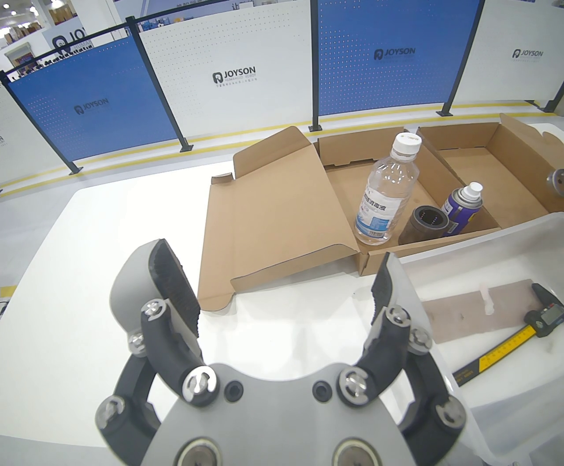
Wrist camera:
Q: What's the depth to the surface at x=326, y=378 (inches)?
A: 2.4 inches
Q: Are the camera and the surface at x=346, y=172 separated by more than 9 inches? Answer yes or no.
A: yes
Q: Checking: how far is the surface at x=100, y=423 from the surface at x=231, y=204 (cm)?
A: 44.2 centimetres
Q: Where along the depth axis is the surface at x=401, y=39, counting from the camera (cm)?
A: 171.6 centimetres
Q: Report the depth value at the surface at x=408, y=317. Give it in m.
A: 0.082 metres
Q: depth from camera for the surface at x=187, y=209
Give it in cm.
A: 49.6 centimetres
